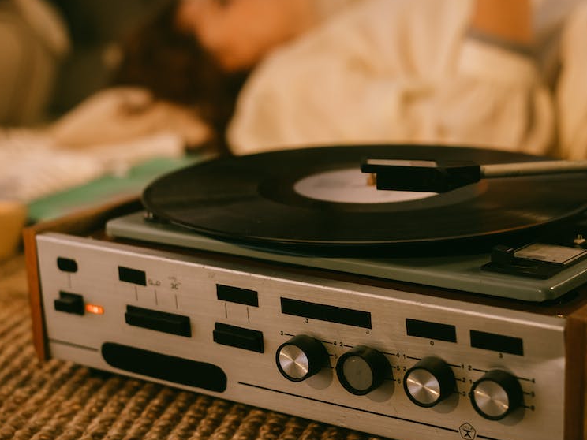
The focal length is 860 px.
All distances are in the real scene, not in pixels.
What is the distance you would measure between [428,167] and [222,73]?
1261mm

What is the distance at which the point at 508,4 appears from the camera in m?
1.27

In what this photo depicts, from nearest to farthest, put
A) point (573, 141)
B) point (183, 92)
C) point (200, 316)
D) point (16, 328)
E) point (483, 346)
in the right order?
point (483, 346), point (200, 316), point (16, 328), point (573, 141), point (183, 92)

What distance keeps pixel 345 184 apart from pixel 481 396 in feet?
0.90

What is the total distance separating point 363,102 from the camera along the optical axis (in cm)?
140

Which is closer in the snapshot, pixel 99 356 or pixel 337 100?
pixel 99 356

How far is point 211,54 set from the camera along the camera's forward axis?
1.83m

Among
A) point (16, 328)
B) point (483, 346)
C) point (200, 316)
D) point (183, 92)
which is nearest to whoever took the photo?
point (483, 346)

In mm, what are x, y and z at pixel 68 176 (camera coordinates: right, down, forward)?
(-393, -76, 1504)

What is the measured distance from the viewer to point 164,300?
27.6 inches

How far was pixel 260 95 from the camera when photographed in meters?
1.59

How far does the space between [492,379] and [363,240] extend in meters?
0.13

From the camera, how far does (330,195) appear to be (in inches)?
29.2

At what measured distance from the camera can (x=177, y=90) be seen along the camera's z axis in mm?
1819

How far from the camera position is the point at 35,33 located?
209 cm

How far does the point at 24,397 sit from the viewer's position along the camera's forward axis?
0.79m

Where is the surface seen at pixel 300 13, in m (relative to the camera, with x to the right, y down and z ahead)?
(0.01, -0.44, 1.83)

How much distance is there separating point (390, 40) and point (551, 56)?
0.32 metres

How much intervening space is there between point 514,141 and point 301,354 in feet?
2.37

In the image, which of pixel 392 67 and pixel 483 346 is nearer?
pixel 483 346

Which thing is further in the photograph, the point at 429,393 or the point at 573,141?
the point at 573,141

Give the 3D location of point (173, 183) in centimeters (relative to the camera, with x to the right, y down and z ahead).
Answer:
(-11, -3, 81)

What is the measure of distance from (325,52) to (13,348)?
87cm
